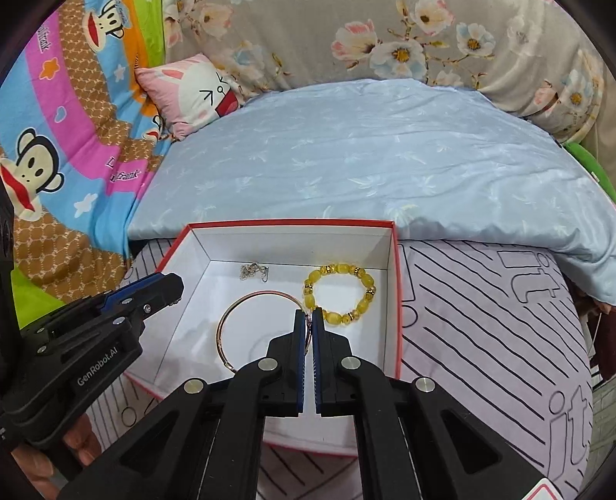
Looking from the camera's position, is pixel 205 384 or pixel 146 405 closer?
pixel 205 384

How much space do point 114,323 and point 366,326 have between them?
0.635 feet

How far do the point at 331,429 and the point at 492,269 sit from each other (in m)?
0.237

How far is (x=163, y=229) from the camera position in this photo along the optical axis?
0.321m

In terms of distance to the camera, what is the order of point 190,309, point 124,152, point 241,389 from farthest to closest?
1. point 124,152
2. point 190,309
3. point 241,389

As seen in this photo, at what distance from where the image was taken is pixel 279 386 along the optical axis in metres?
0.071

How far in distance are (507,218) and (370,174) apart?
0.200m

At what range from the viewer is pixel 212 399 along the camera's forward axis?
0.212 ft

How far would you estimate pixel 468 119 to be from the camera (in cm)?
47.9

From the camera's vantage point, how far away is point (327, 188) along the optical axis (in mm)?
304

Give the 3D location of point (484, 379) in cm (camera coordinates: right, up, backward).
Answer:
(15.3, -10.5, -14.6)

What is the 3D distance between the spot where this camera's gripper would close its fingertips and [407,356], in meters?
0.109

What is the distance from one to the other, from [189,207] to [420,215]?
1.063ft

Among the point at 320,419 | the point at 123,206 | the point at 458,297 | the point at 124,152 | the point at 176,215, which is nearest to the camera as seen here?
the point at 320,419

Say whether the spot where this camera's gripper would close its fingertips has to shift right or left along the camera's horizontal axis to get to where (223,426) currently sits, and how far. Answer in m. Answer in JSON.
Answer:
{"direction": "left", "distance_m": 0.024}

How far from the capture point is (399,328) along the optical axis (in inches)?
5.41

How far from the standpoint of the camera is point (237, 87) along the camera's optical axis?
792 millimetres

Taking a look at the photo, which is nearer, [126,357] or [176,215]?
[126,357]

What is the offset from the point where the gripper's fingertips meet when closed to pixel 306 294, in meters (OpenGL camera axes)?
(-0.004, 0.001, -0.110)

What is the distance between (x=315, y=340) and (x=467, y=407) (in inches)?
6.31

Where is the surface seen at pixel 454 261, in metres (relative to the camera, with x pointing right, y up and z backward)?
(0.163, -0.003, -0.234)

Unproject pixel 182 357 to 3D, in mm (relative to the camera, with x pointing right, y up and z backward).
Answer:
(-133, -104, -211)

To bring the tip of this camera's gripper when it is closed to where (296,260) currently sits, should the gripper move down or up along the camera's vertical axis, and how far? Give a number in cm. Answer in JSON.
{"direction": "up", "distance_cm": 3.5}

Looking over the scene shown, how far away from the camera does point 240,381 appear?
6.9 cm

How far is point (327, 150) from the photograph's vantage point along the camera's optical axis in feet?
1.252

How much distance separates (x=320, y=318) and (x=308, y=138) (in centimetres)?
42.2

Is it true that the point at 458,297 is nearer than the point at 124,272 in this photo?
Yes
